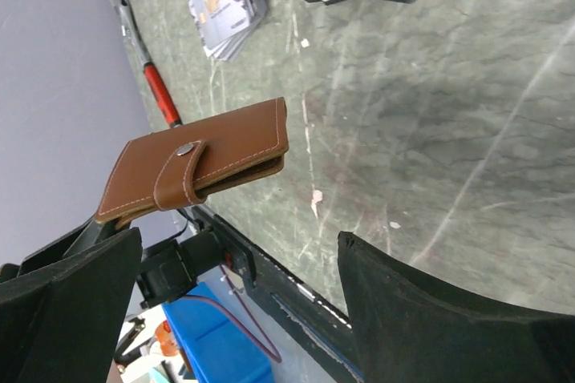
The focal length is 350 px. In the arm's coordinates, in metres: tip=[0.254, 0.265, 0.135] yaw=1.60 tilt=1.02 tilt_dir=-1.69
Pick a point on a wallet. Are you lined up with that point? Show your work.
Wallet: pixel (200, 158)
Spot straight below the gripper: (425, 144)
Offset right in the image ≈ -0.038 m
Offset up in the image ≈ 0.016 m, ignoring height (the point only appears below the landing spot because of the viewpoint)
Image right, in the arm's axes = (cos(yaw), sin(yaw)) = (cos(1.60), sin(1.60)) = (-0.029, 1.000)
Image up, in the arm's axes = (-sin(yaw), cos(yaw)) = (-1.000, -0.029)
Move = offset right * image right + offset up * image up = -0.038 * (-0.029, 1.000) + 0.016 * (-1.000, -0.029) = (-0.015, -0.038) m
New position = tip + move = (0.254, 0.265) + (-0.015, -0.038) = (0.239, 0.227) m
Distance to move = sqrt((-0.015)^2 + (-0.038)^2) = 0.041 m
Lined up (within 0.02 m)? 0.041 >= 0.02, so no
